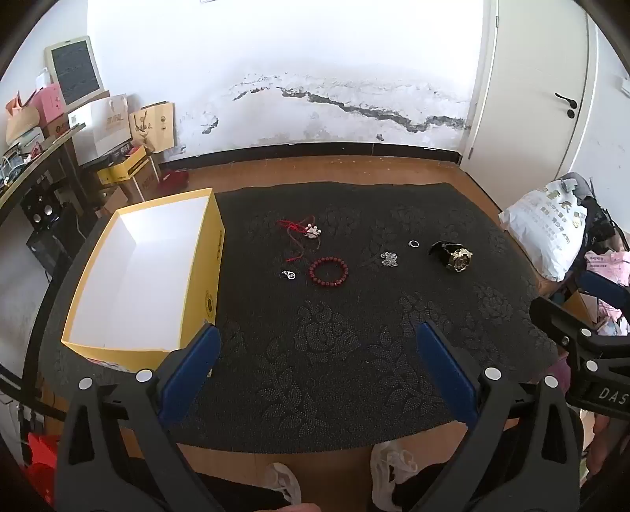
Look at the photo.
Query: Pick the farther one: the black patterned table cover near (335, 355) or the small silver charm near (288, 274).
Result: The small silver charm.
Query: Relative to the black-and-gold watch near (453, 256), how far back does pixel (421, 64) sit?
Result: Approx. 0.770 m.
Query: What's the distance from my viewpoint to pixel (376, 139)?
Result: Approx. 1.606 m.
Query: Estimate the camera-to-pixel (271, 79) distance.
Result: Approx. 1.226 m.
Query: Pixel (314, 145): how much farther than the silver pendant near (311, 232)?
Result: Approx. 1.138 m.
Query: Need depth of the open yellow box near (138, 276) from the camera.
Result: Approx. 0.391 m.
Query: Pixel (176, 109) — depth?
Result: Approx. 1.235 m.
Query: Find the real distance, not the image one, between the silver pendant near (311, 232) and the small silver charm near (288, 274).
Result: Approx. 0.108 m.
